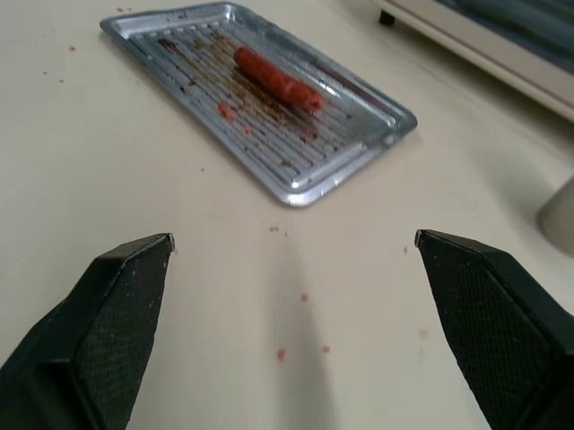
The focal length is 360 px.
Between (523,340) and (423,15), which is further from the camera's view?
(423,15)

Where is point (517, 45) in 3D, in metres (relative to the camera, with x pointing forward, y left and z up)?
(0.324, -0.218, 0.158)

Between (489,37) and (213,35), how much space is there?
0.261 metres

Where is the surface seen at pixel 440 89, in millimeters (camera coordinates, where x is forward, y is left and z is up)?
(360, -163, 129)

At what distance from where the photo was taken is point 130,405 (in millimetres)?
74

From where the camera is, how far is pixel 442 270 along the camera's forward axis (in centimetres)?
9.0

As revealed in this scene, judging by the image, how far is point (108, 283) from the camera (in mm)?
67

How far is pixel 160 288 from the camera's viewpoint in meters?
0.094

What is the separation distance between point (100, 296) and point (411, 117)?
0.907 ft

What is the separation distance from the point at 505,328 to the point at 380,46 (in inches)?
15.64

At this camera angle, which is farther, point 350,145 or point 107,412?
point 350,145

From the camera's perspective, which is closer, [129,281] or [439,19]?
[129,281]

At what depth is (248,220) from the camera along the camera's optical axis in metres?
0.207

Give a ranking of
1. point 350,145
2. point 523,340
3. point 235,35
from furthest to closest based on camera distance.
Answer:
point 235,35 → point 350,145 → point 523,340

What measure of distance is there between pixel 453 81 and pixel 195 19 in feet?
0.892

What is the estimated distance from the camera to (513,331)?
6.4cm

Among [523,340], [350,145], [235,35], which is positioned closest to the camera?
[523,340]

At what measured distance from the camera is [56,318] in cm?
6.1

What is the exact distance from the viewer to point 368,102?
29.4 centimetres

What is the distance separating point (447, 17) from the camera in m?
0.353

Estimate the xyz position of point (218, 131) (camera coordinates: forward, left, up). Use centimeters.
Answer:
(23.2, 4.2, 5.5)

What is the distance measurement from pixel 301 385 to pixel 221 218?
98mm

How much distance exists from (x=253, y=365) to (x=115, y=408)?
0.314 feet
